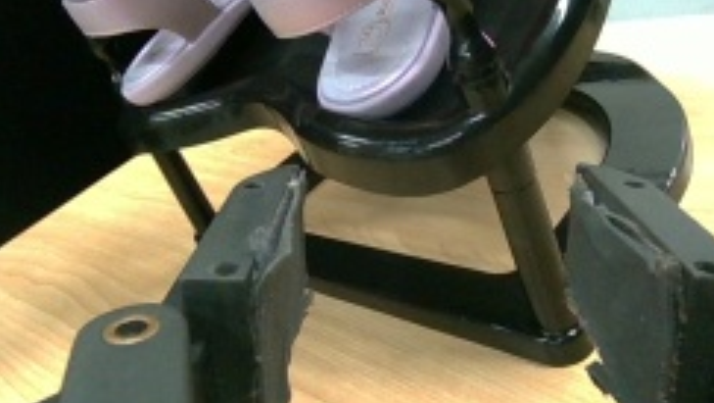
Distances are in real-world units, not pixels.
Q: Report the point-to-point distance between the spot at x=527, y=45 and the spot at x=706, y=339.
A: 13.6 cm
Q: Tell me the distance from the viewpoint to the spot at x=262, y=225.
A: 8.4 cm
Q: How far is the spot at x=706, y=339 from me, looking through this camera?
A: 7.0 cm
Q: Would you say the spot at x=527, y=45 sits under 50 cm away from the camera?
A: yes
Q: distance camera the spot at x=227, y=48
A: 32.0 cm
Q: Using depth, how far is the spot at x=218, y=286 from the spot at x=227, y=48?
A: 26.7 cm
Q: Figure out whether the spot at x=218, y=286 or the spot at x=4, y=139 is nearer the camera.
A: the spot at x=218, y=286
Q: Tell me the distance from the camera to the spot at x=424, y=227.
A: 34.4 cm
